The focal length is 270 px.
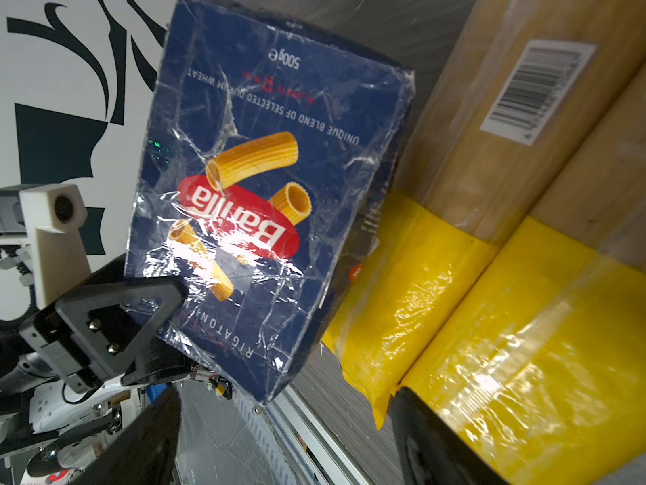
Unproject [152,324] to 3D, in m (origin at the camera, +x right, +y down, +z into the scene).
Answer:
(-0.126, 0.057, 0.185)

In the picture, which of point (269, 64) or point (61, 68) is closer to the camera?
point (269, 64)

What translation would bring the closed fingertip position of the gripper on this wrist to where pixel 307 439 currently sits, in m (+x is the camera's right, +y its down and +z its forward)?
(-0.007, 0.159, 0.214)

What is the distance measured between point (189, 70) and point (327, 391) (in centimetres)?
28.7

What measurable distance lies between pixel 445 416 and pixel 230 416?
1.309 ft

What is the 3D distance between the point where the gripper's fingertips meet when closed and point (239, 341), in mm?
99

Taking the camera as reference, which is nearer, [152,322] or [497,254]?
[497,254]

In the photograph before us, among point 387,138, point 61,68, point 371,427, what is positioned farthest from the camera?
point 61,68

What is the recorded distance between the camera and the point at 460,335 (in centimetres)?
16.9

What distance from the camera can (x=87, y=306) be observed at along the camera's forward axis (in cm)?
16.6

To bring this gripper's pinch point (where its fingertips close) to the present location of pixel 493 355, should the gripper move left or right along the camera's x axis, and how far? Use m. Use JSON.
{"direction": "right", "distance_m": 0.103}

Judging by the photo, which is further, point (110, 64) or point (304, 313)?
point (110, 64)

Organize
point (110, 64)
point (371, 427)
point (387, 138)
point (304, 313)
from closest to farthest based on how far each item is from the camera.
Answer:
1. point (387, 138)
2. point (304, 313)
3. point (371, 427)
4. point (110, 64)

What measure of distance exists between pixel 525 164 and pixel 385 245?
0.09 meters

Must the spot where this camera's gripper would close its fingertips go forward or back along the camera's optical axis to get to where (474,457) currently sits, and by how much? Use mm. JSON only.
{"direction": "back", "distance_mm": 25}

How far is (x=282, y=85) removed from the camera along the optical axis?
0.15 metres

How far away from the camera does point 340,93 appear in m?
0.14

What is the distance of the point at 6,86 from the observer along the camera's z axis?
0.39 meters

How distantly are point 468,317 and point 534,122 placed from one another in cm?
9.8

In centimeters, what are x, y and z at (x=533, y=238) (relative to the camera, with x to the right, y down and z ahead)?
(10.1, -0.2, 14.6)

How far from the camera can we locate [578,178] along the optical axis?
13.5cm

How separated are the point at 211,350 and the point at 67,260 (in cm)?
13.7

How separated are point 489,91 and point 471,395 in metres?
0.15

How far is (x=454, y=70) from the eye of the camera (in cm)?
17.2

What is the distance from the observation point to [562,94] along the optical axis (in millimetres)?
133

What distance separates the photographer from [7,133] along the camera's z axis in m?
0.40

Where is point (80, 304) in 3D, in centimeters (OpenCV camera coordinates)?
(-16.6, 4.0, 16.4)
